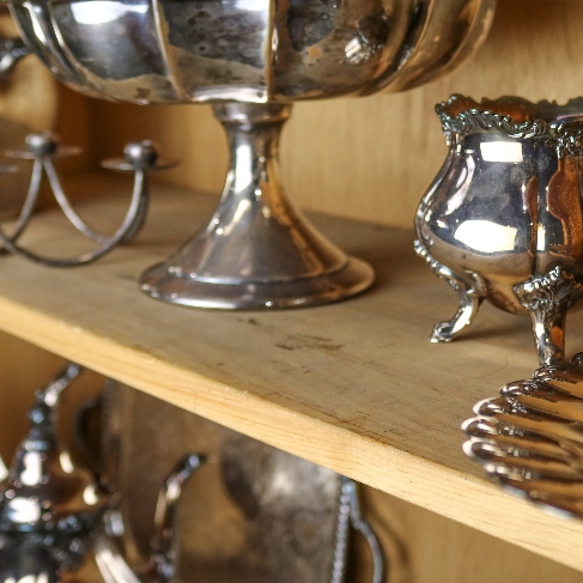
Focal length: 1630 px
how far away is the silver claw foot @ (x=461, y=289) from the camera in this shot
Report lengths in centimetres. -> ~63.7 centimetres
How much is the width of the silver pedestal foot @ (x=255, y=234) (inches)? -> ~4.0 inches
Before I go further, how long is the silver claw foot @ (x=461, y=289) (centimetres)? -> ~3.9 centimetres
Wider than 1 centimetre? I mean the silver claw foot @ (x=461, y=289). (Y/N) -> Y
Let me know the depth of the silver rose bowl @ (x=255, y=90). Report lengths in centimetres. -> ~66.2 centimetres
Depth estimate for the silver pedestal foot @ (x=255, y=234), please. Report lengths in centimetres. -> ~73.6 centimetres
